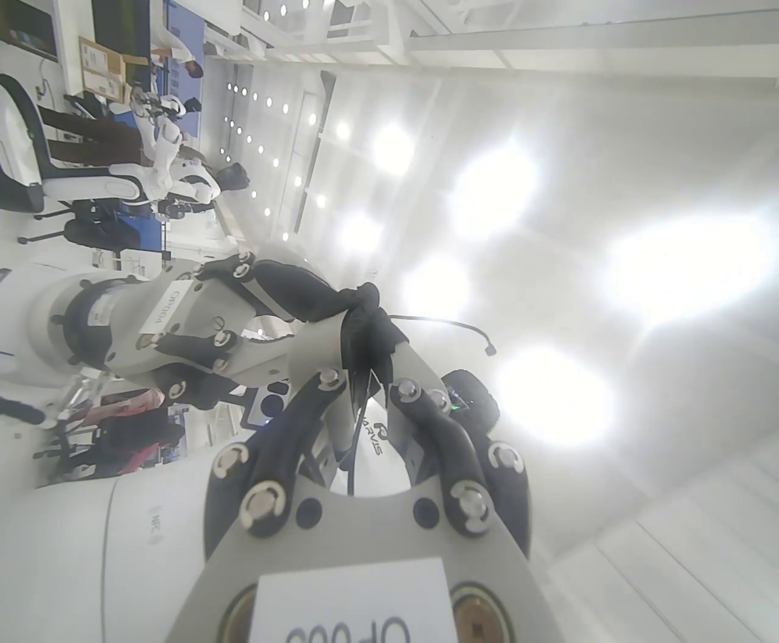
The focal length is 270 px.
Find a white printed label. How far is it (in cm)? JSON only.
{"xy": [382, 601], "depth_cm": 5.1}
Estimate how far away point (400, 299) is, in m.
4.452
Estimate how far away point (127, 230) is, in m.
2.592
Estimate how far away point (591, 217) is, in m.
3.081
